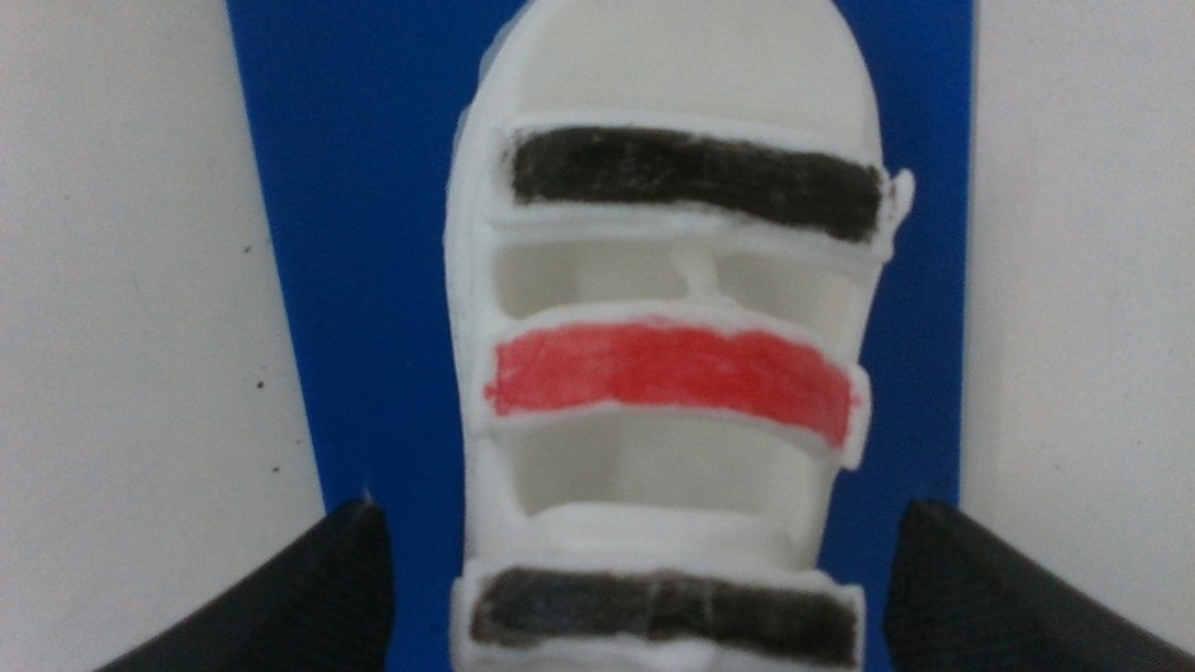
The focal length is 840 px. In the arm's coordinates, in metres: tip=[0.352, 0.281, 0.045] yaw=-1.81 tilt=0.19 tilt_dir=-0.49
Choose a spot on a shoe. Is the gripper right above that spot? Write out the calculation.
Shoe: at (674, 374)
Going straight down, the gripper lands at: (634, 516)
Error right in the image ~ 0.000 m
Error up in the image ~ 0.032 m
Image right, in the arm's axes = (cos(yaw), sin(yaw)) = (cos(-1.81), sin(-1.81)) = (-0.237, -0.972)
Image up, in the arm's axes = (-sin(yaw), cos(yaw)) = (0.972, -0.237)
Move = error right * image right + error up * image up = 0.000 * (-0.237, -0.972) + 0.032 * (0.972, -0.237) = (0.031, -0.008) m
Target = tip + move = (0.352, 0.281) + (0.031, -0.008) = (0.383, 0.273) m
Length of the move = sqrt(0.031**2 + (-0.008)**2) = 0.032 m
Lined up (within 0.02 m)? 0.032 >= 0.02, so no
